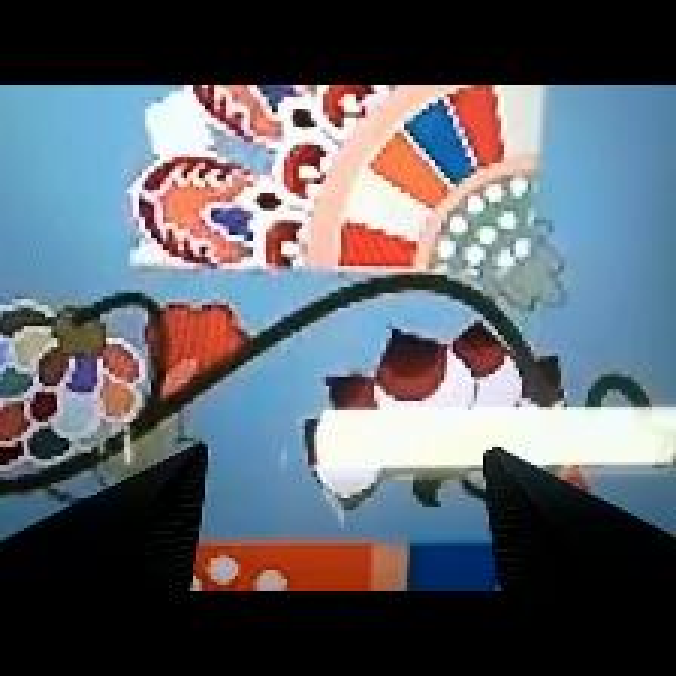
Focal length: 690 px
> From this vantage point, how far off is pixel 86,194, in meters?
About 0.267m
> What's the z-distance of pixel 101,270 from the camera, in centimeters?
About 27.6cm
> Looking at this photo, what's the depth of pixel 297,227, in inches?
About 11.0in
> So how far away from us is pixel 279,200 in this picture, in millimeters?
About 275mm
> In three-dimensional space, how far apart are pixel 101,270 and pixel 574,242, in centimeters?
About 19.6cm
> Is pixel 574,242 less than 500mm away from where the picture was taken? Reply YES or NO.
YES
